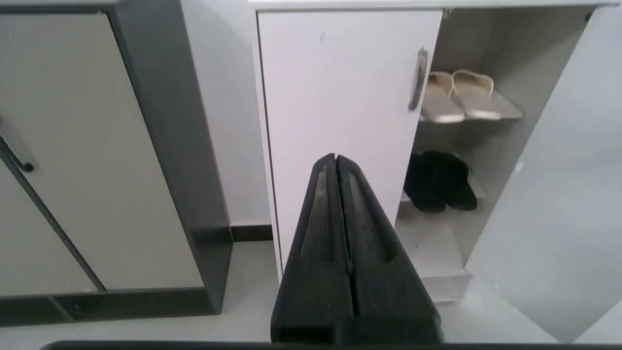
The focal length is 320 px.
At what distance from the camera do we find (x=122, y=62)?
44.1cm

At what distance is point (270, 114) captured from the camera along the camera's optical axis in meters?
0.503

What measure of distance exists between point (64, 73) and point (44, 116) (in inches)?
3.47

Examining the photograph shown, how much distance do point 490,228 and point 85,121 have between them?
0.819m

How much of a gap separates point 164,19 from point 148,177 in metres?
0.282

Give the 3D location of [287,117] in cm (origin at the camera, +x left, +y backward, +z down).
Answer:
(3.7, -50.6, -10.2)

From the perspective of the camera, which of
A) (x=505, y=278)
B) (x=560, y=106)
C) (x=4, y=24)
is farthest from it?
(x=505, y=278)

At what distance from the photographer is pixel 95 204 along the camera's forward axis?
0.592m

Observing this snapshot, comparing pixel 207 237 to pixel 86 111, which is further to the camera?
pixel 207 237

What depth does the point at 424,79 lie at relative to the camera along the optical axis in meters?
0.470

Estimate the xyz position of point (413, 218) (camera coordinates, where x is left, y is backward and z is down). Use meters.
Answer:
(-0.307, -0.933, 0.110)

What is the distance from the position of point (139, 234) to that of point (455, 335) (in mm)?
796

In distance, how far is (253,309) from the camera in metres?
0.868

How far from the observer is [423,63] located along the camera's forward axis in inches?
17.95

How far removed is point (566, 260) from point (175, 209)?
0.749 m

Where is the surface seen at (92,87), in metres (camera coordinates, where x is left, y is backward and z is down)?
(0.320, -0.459, -0.139)

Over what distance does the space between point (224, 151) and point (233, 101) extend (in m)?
0.149

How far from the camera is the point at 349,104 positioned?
49.7 cm

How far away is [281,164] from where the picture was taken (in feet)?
1.838

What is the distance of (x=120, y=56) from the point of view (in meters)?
0.436

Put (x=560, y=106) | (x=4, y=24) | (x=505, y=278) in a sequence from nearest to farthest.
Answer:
(x=4, y=24) → (x=560, y=106) → (x=505, y=278)

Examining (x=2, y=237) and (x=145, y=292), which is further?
(x=145, y=292)

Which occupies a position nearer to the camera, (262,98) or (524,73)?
(262,98)
